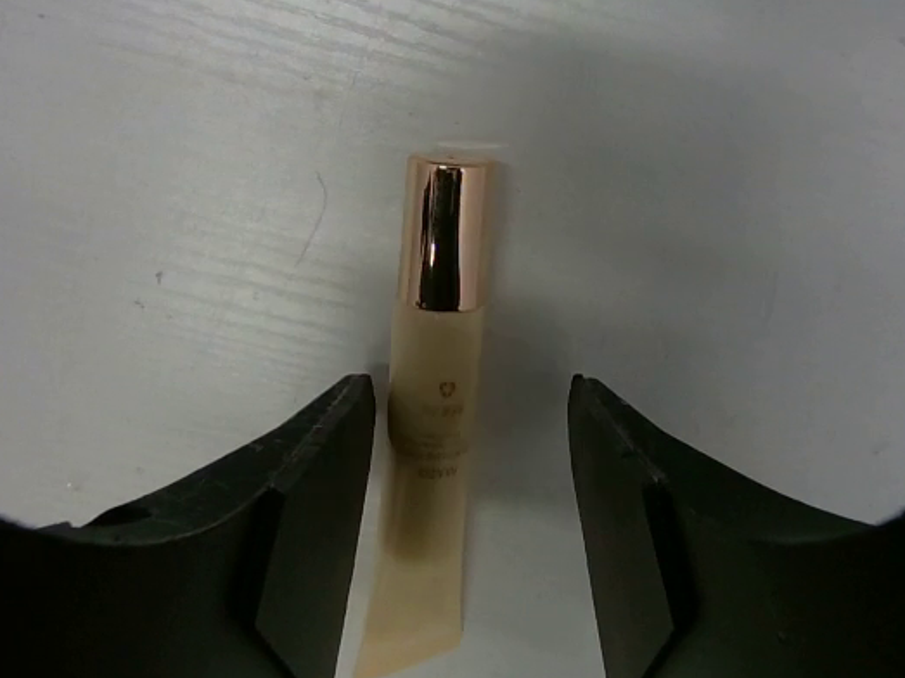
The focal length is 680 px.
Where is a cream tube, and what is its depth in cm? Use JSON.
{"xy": [414, 618], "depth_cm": 16.1}
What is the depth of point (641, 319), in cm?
15.0
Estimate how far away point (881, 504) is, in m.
0.162
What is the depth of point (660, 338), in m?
0.151
